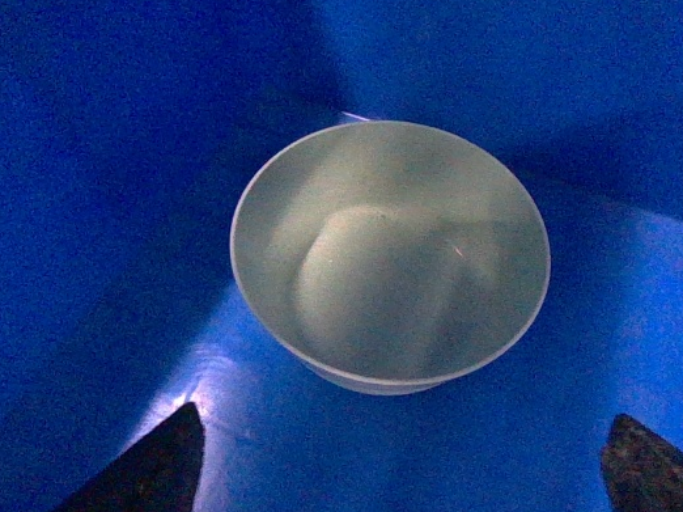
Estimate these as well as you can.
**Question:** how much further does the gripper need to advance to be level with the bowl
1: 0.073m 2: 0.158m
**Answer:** 2

